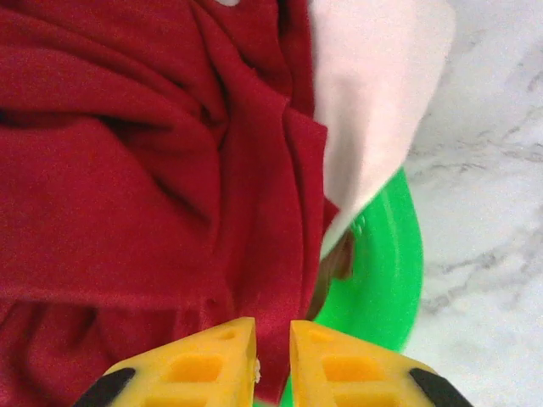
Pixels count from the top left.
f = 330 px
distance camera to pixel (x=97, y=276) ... 0.088 metres
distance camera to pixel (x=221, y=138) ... 0.132 metres
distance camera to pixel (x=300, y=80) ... 0.130 metres
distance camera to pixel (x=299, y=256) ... 0.115 metres
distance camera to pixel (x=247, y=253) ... 0.124 metres
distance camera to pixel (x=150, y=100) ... 0.111 metres
